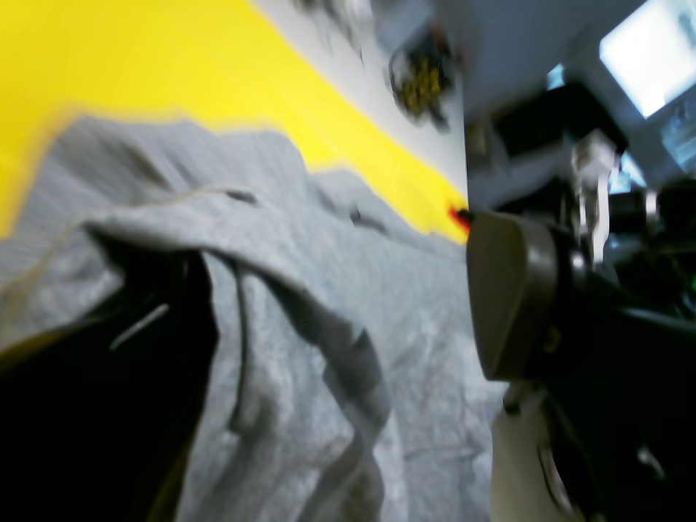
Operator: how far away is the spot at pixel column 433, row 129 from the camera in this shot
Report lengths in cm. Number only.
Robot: 86.7
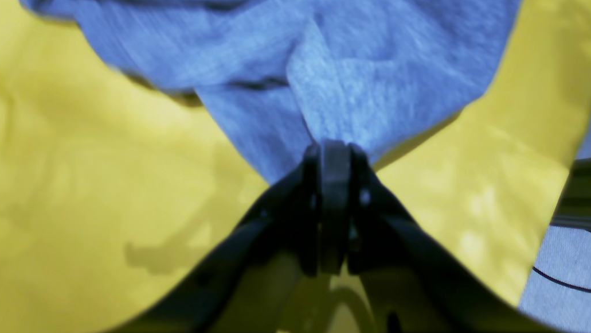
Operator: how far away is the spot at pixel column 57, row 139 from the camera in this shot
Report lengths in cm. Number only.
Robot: 22.6
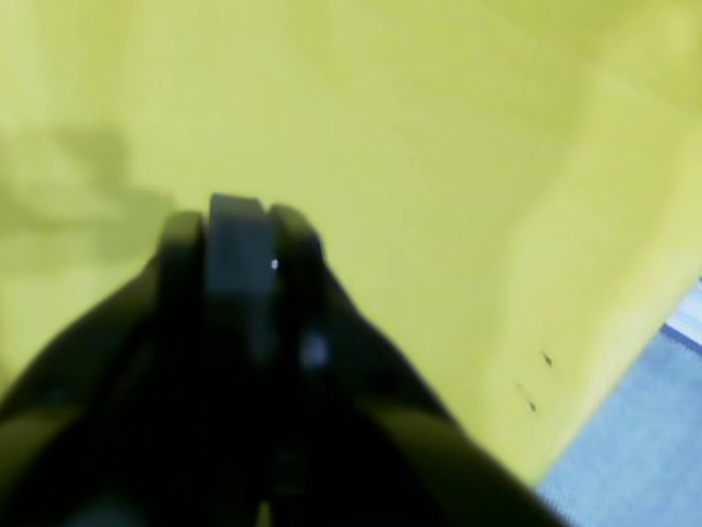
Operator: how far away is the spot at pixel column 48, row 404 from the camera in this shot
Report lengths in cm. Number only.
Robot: 8.2
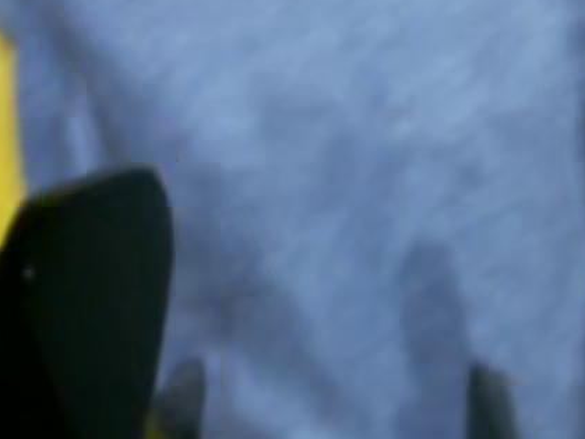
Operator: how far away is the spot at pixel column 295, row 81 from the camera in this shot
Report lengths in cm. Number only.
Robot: 23.6
